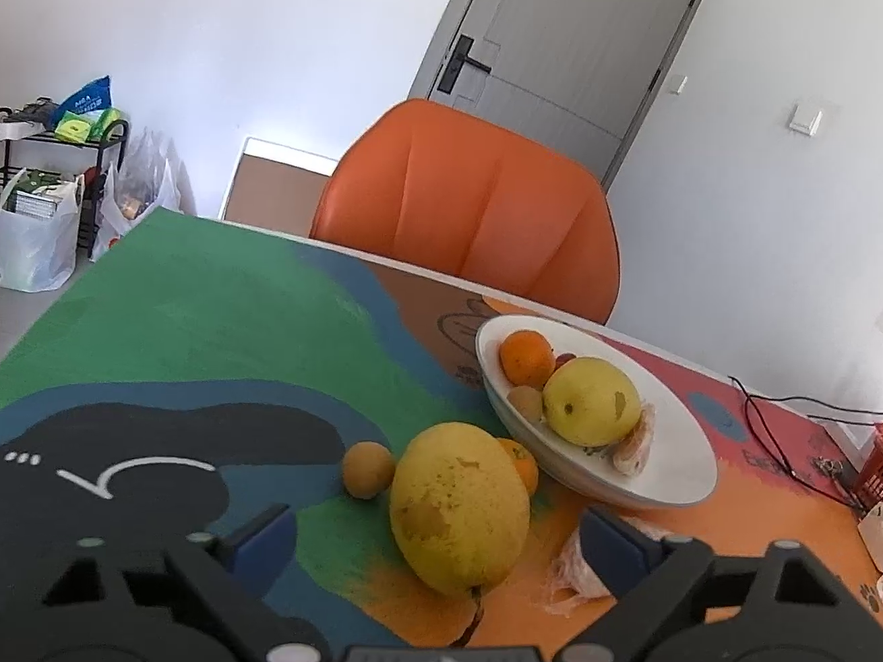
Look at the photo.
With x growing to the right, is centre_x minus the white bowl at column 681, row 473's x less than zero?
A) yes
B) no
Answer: A
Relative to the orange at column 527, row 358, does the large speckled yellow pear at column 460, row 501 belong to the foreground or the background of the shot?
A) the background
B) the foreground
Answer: B
